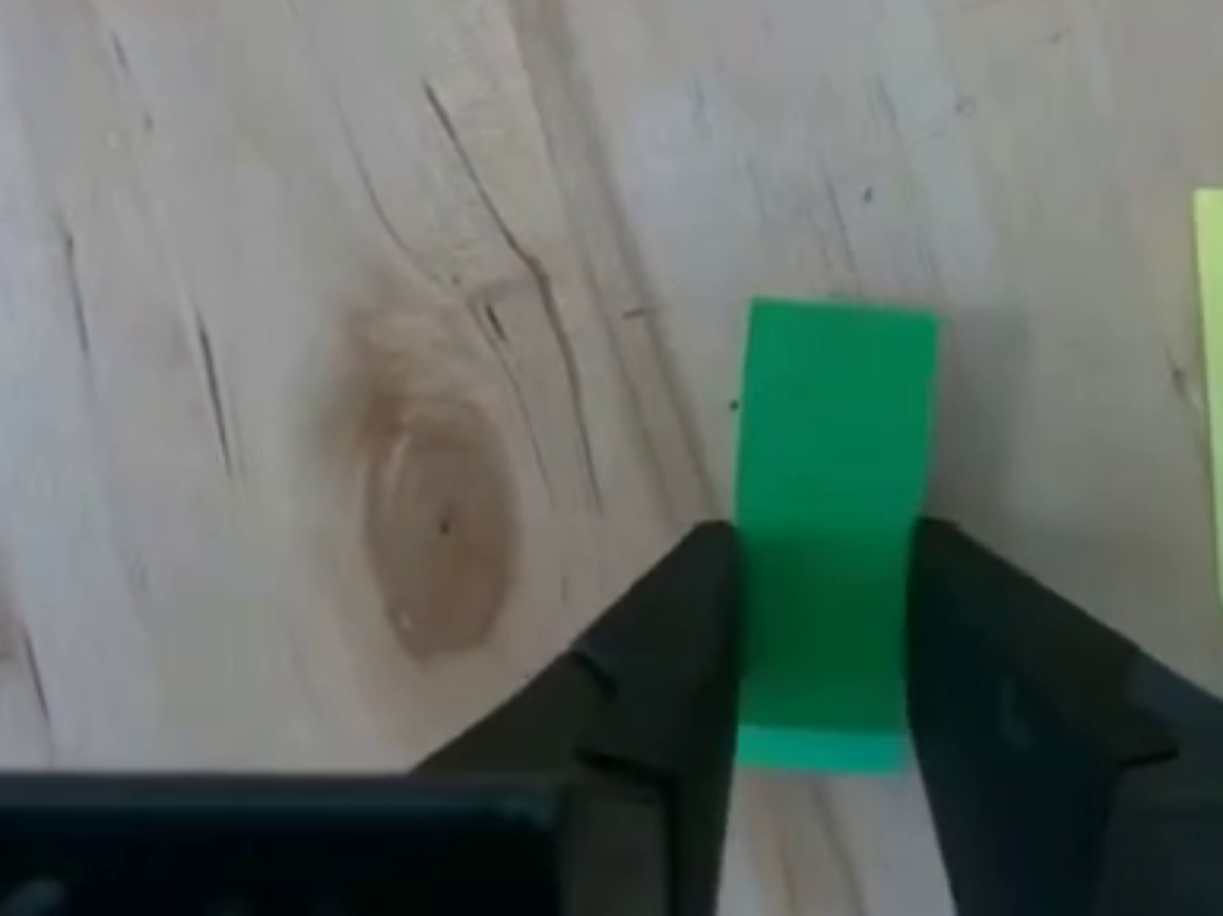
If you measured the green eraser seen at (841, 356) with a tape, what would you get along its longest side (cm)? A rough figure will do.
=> approximately 4 centimetres
